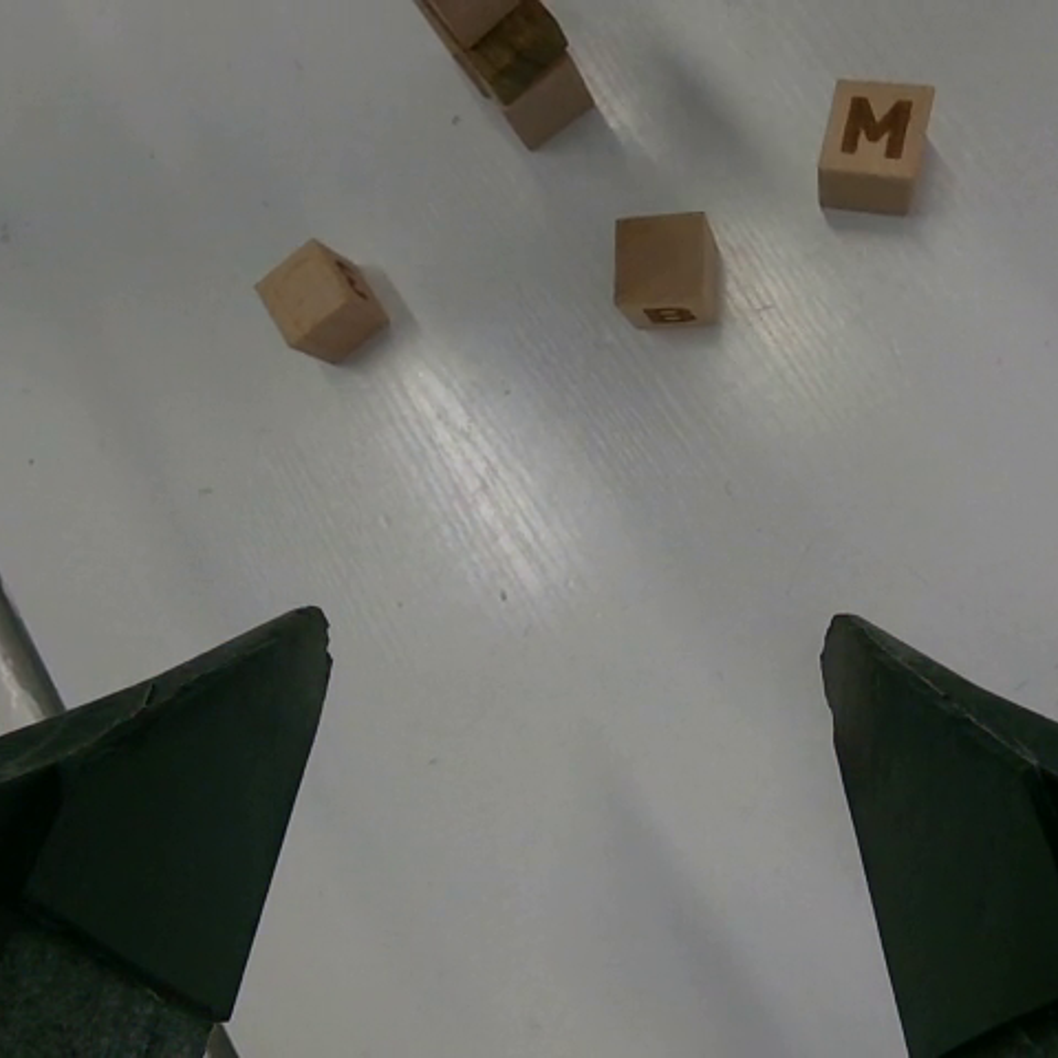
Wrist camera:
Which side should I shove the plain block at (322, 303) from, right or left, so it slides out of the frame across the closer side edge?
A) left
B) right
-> B
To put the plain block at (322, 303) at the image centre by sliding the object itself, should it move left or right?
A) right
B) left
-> A
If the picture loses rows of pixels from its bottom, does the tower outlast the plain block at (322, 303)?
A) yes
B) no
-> A
